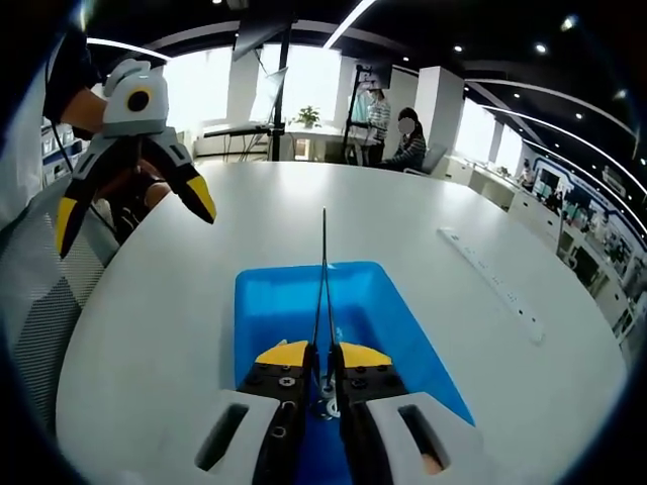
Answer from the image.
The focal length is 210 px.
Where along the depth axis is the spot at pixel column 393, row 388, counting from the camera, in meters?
Its depth is about 0.064 meters.
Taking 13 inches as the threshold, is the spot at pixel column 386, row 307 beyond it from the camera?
Nope.
